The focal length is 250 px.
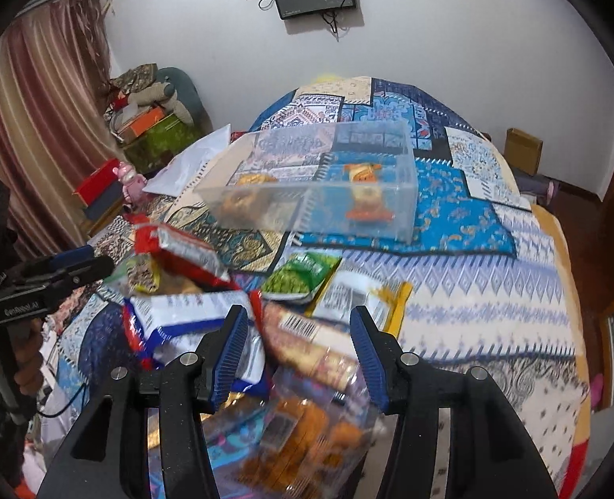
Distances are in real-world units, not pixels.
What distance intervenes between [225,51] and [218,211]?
1448 mm

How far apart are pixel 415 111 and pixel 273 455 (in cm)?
60.1

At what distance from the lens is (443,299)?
0.641ft

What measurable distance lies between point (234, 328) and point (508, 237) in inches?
11.09

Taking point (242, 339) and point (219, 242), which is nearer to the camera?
point (242, 339)

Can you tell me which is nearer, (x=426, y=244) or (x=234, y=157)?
(x=426, y=244)

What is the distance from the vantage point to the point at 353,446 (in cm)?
11.5

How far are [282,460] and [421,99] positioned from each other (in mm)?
706

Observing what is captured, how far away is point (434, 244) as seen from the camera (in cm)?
23.2

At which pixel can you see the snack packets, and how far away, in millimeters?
(198, 311), 145 millimeters

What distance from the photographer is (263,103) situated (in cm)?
133.8

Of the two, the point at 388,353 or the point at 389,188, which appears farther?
the point at 389,188

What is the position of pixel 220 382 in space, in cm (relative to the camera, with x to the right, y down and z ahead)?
(-2.9, 4.4, 7.0)

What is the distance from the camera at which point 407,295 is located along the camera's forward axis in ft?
0.663

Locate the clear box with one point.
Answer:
(315, 183)

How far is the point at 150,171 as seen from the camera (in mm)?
1407

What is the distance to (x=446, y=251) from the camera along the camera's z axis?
0.224 m

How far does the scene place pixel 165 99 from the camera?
1.197 meters

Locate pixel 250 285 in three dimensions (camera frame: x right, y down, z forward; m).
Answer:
(-0.059, 0.037, 0.248)
